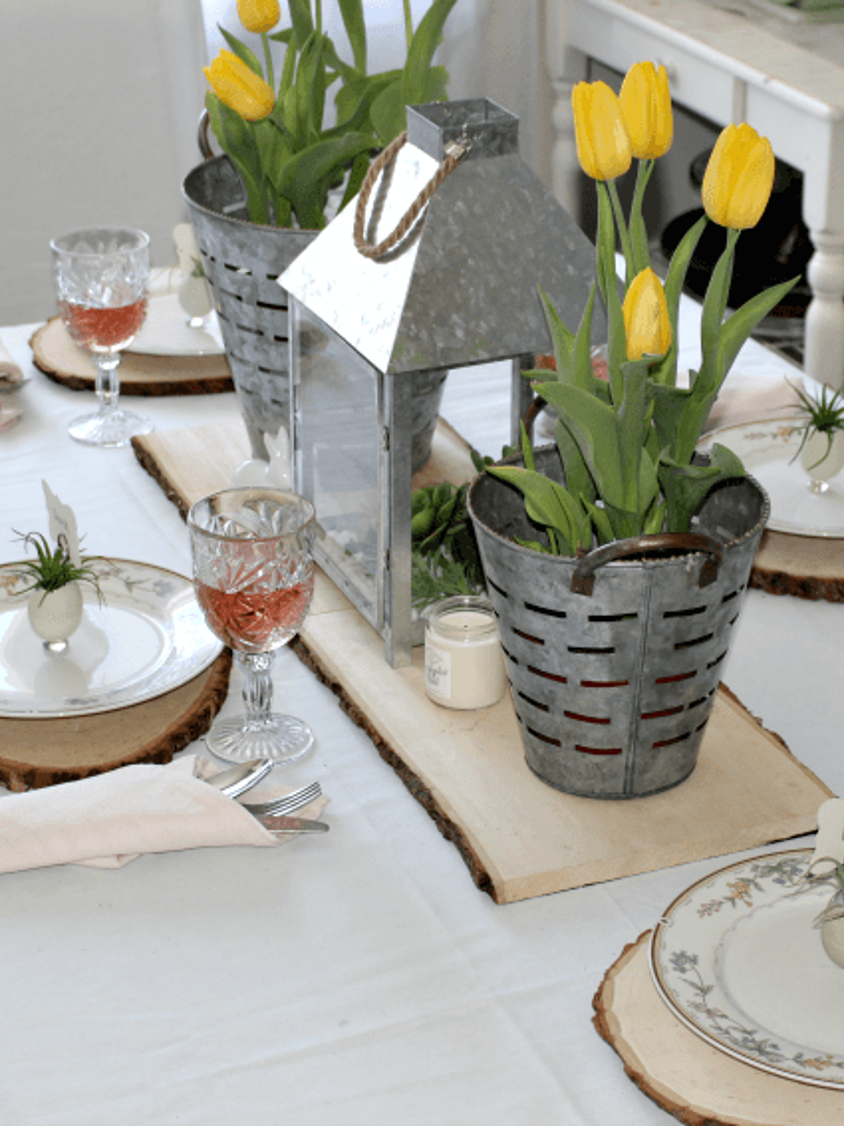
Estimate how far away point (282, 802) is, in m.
1.037
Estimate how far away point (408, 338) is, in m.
1.104
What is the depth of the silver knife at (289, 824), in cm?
101.7
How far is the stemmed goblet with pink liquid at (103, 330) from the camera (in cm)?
153.6
